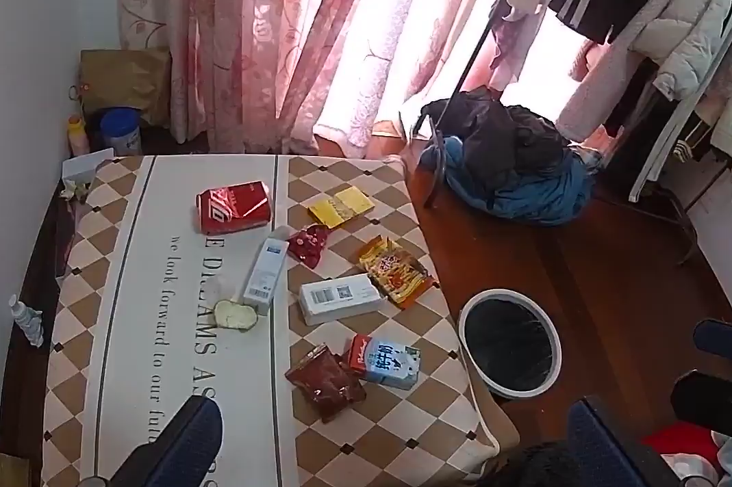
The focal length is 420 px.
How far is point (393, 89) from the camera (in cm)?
129.7
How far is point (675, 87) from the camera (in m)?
0.844
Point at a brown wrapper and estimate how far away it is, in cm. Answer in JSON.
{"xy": [324, 381], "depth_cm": 49.1}
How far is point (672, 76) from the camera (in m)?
0.834
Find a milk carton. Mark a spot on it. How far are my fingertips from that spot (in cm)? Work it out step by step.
Where the fingertips would meet: at (390, 385), depth ≈ 13.1 cm
Milk carton: at (387, 360), depth ≈ 51.6 cm
Forward = object depth − fingertip depth = 51.6 − 13.1 = 38.5 cm
Right of the fingertips ≈ -0.4 cm
Down from the fingertips ≈ 7.0 cm
Distance = √(forward² + right² + down²) = √(38.5² + (-0.4)² + 7.0²) = 39.1 cm
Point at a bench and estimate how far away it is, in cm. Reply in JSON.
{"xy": [116, 360], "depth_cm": 43.4}
